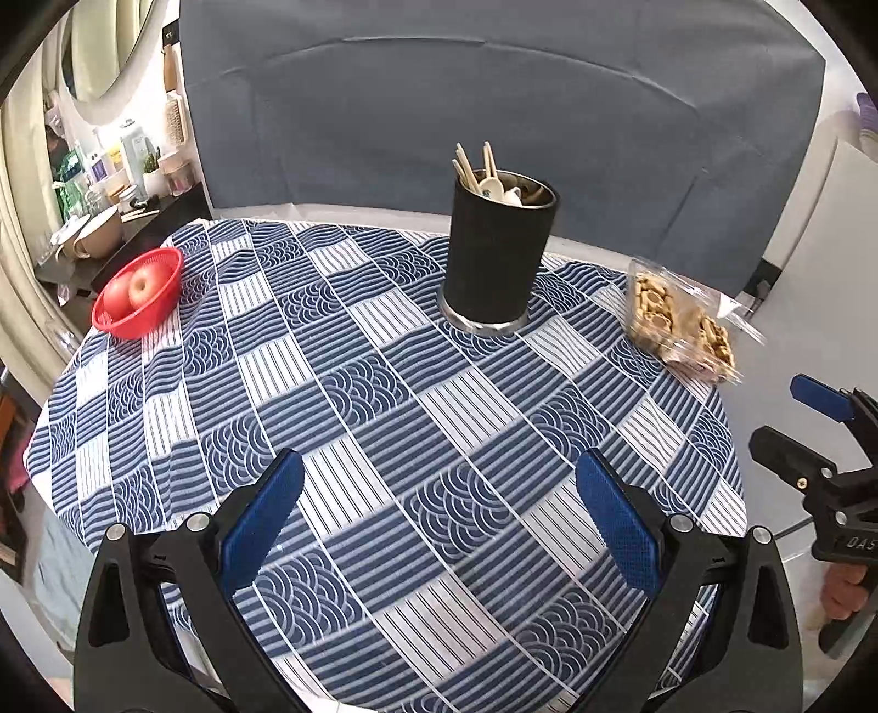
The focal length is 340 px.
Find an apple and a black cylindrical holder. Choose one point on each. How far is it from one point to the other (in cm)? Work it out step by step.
Apple: pixel (151, 278), depth ≈ 32.6 cm
Black cylindrical holder: pixel (498, 241), depth ≈ 30.2 cm
Gap across the image ≈ 44.4 cm
Depth gap = 32.6 - 30.2 = 2.4 cm
Distance = sqrt(gap across the image^2 + depth gap^2) = sqrt(44.4^2 + 2.4^2) = 44.5 cm
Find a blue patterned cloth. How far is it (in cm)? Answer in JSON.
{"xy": [440, 570], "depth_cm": 22.8}
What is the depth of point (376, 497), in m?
0.26
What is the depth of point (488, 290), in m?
0.35
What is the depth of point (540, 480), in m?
0.28
